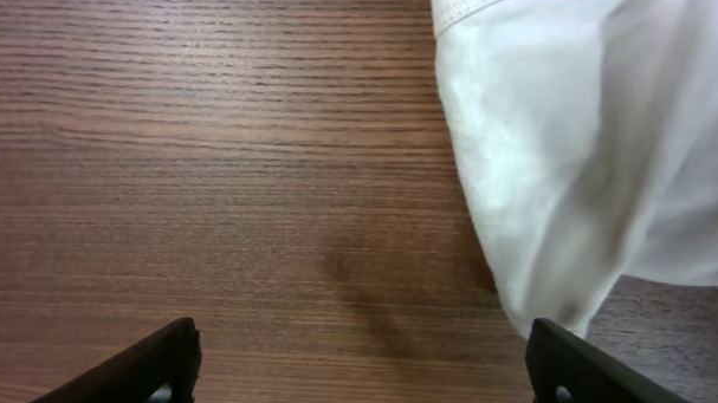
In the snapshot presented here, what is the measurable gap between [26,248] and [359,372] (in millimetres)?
154

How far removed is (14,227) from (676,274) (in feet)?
0.875

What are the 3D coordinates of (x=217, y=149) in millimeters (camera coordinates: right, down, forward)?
(-54, -20, 146)

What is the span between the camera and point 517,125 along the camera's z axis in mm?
129

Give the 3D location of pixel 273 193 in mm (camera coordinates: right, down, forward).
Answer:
(-33, -3, 148)

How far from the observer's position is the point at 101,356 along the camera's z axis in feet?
0.585

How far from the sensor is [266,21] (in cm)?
13.2

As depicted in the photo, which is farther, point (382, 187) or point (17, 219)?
point (17, 219)

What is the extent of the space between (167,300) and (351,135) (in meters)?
0.108

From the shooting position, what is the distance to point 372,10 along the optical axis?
0.127m

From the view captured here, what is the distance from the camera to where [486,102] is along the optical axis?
12.7 centimetres

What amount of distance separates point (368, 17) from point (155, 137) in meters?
0.091

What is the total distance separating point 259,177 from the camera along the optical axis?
147 millimetres

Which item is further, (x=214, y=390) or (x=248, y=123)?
(x=214, y=390)

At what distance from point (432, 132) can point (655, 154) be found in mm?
75

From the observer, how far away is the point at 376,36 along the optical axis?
129 mm

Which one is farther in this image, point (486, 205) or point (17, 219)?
point (17, 219)

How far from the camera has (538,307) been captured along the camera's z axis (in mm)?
144

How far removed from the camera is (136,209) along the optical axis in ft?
0.513

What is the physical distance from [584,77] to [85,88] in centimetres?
17.9

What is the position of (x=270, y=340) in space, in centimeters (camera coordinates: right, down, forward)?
(-3.8, 6.0, 16.6)
